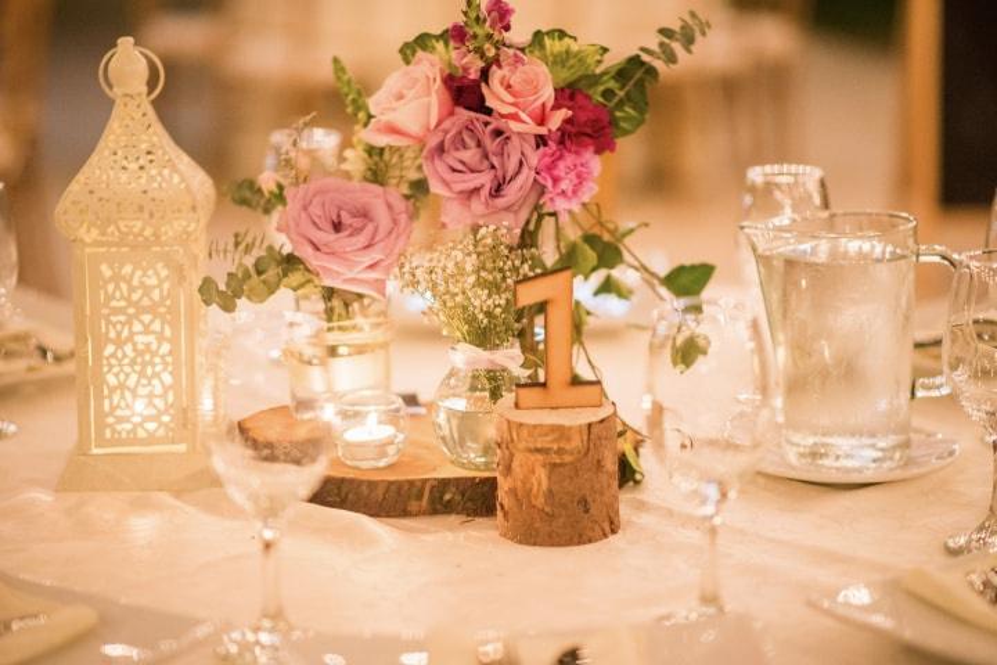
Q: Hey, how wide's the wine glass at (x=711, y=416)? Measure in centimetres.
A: roughly 7 cm
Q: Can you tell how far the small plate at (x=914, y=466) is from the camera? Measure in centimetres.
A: roughly 152 cm
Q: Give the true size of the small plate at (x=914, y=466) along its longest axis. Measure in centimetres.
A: roughly 14 cm
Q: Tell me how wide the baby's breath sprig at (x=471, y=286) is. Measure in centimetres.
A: roughly 8 cm
